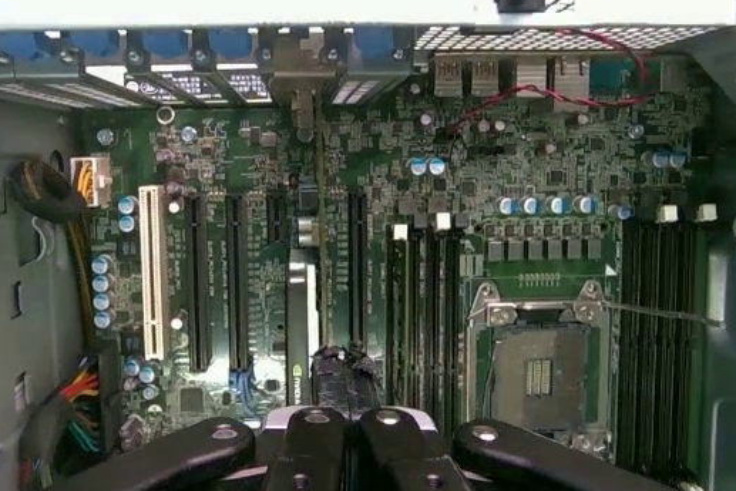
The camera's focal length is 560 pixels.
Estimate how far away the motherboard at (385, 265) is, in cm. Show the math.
Actual size ≈ 27.2 cm
Endpoints: (93, 265), (622, 265)
Size in pixels = 622 - 93 = 529 px
Depth = focal length × actual size / size in pixels = 560 × 27.2 / 529 = 28.8 cm
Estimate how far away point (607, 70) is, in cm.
27.5
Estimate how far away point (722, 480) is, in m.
0.290
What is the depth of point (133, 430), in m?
0.289
